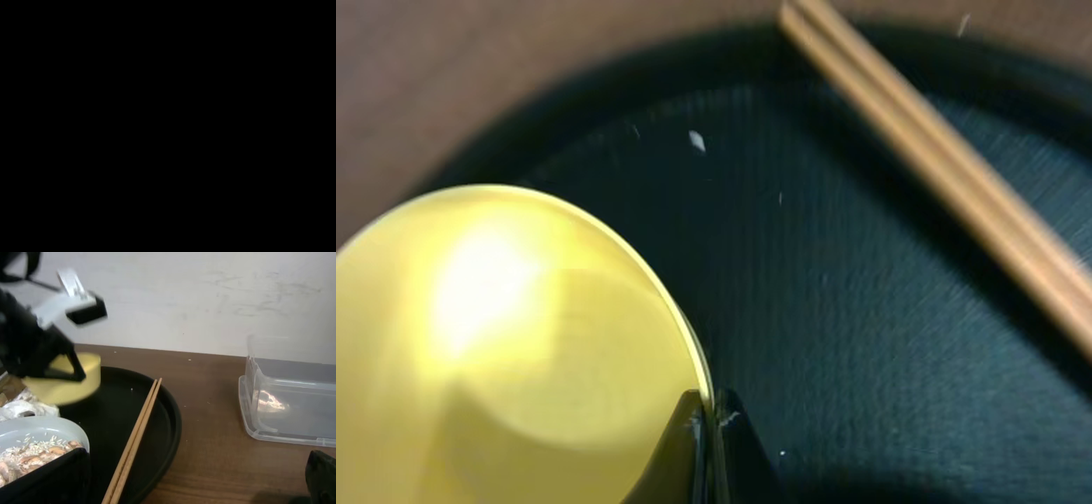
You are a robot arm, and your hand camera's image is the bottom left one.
If I wanted my jaws lined up with the crumpled napkin @ (x=6, y=412), how far would I slide sideways? Answer: Roughly 28 centimetres left.
What is the remaining forward travel for the fingers to reach the crumpled napkin @ (x=6, y=412)? Answer: About 21 centimetres.
